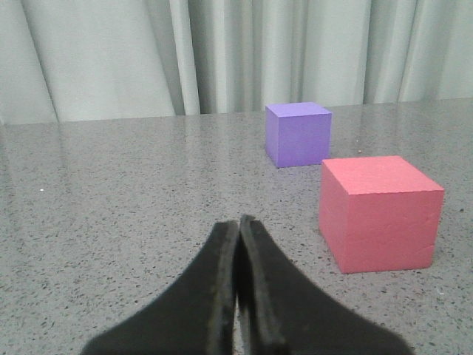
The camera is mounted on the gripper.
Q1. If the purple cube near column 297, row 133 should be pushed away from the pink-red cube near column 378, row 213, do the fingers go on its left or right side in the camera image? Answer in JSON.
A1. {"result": "right"}

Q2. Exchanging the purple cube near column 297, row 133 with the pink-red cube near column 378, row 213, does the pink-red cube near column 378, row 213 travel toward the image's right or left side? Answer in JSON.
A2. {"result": "left"}

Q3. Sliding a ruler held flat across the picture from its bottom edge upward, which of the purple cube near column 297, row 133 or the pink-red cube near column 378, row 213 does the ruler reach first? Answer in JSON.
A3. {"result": "the pink-red cube"}

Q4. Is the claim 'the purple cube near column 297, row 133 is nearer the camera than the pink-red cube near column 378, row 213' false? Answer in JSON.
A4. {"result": "yes"}

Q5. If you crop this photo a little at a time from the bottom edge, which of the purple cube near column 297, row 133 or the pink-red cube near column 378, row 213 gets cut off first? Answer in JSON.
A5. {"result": "the pink-red cube"}

